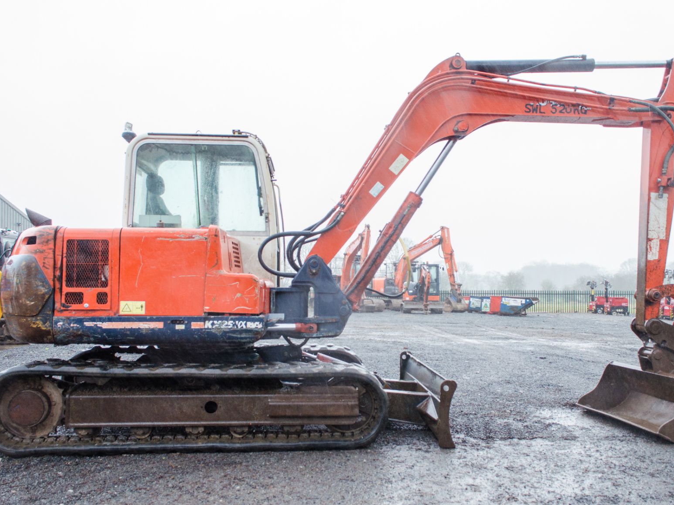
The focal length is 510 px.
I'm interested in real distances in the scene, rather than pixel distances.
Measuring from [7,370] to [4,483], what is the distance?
2.80 feet

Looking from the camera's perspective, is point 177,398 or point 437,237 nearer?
point 177,398

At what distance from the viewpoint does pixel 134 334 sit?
399 centimetres

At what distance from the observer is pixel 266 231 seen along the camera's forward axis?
466cm

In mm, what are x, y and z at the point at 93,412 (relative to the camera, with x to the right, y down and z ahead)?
(-1881, 1244, 4032)

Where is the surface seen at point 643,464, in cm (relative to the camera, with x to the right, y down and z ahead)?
(233, 161, 373)

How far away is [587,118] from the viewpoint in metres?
5.09

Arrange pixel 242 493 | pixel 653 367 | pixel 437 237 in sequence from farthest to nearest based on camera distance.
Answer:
1. pixel 437 237
2. pixel 653 367
3. pixel 242 493

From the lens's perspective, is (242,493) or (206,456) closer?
(242,493)

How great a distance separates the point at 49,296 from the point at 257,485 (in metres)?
2.15

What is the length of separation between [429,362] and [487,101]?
16.4 feet

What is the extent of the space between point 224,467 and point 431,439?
175 cm

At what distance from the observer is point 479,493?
127 inches

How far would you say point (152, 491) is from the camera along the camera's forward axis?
10.9 feet

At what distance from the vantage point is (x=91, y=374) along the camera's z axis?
4.05 metres

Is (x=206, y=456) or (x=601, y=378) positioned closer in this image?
(x=206, y=456)

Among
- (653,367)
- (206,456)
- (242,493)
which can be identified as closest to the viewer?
(242,493)

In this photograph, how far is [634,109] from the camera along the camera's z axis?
4.99 m

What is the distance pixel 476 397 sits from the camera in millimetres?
5923

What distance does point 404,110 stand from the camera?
5.03 metres

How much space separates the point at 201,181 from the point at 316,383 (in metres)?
2.08

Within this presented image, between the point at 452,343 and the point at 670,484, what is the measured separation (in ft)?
28.1

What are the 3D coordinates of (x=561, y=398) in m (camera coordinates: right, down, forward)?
(2.66, 1.74, 5.89)
